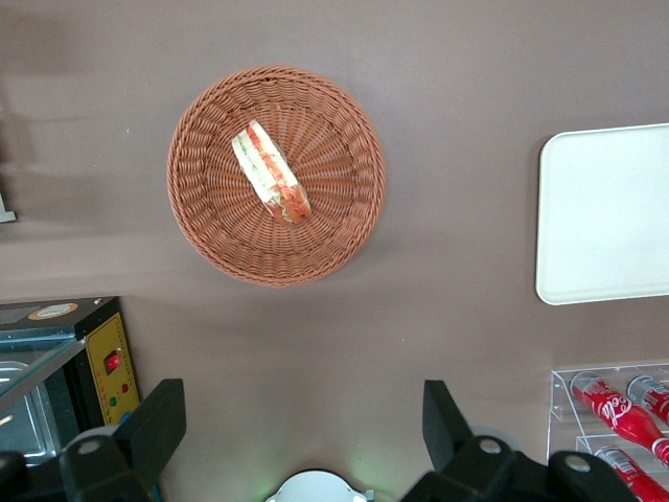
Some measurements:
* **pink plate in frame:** false
* **reddish-brown wicker basket (x, y):** (x=209, y=209)
* **spatial distance the cream tray near (x=606, y=220) to pixel (x=215, y=246):** 0.590 m
